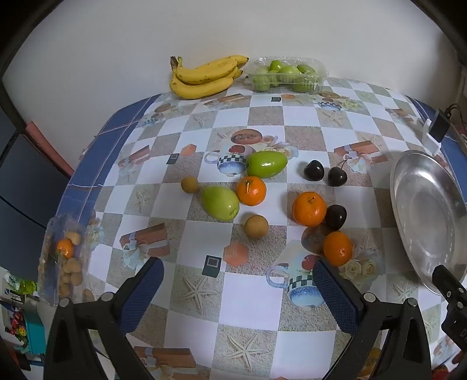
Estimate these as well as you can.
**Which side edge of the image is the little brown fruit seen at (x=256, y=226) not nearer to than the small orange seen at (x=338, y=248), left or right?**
right

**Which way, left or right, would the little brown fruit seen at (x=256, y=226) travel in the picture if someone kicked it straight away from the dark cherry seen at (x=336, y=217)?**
left

